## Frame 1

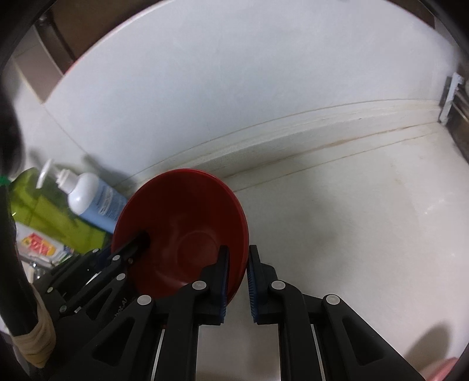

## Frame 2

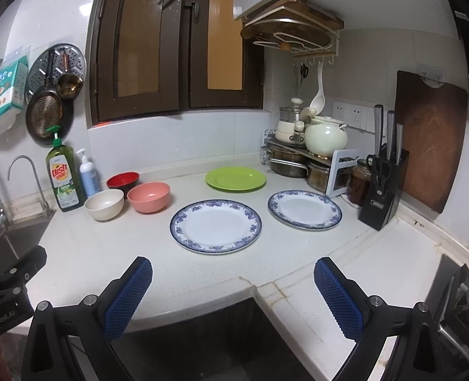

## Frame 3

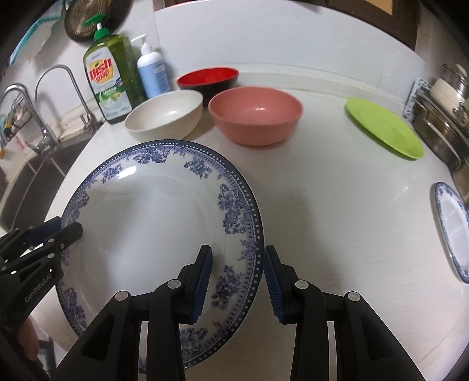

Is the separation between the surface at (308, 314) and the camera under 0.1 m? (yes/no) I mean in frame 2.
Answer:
No.
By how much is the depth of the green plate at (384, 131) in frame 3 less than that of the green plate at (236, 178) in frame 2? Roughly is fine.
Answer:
0.42 m.
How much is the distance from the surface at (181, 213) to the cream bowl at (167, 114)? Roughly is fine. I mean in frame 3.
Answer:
0.19 m.
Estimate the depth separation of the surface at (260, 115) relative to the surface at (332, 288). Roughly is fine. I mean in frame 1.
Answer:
0.04 m.
